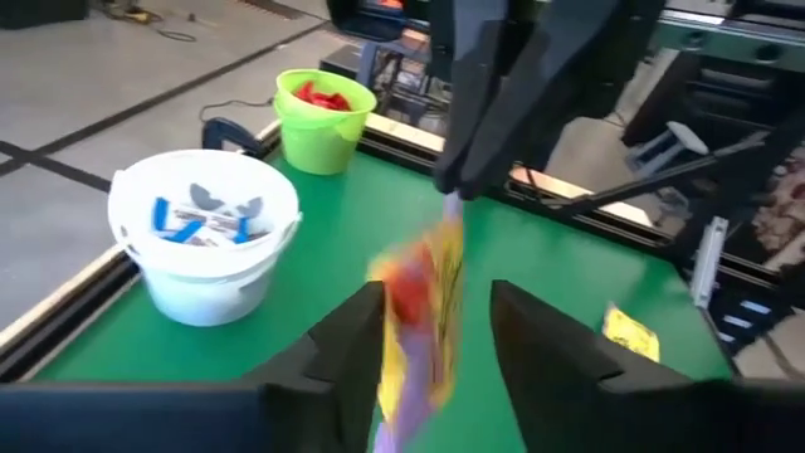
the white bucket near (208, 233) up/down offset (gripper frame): 8.2cm down.
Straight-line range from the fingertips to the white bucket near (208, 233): 34.8cm.
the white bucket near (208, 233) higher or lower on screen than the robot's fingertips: Higher.
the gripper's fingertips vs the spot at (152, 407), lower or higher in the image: Higher.
